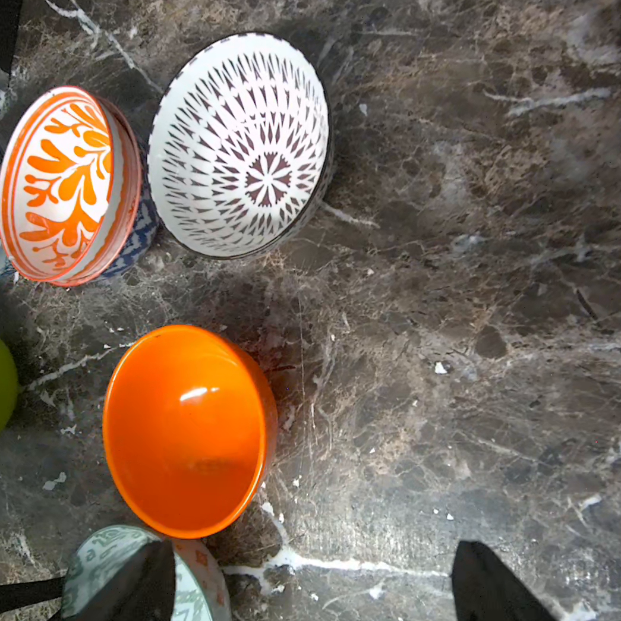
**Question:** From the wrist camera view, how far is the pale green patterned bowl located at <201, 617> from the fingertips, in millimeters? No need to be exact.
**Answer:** 186 mm

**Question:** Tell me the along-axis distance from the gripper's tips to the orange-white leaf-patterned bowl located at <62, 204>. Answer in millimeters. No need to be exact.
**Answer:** 239 mm

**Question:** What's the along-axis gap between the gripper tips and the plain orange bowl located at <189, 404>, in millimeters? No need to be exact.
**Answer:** 158 mm

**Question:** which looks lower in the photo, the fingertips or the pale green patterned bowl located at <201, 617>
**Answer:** the pale green patterned bowl located at <201, 617>

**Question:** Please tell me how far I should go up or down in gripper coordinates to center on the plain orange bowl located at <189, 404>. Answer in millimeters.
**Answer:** down by 76 mm

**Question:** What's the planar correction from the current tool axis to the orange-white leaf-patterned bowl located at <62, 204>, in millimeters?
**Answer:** left by 184 mm / up by 33 mm

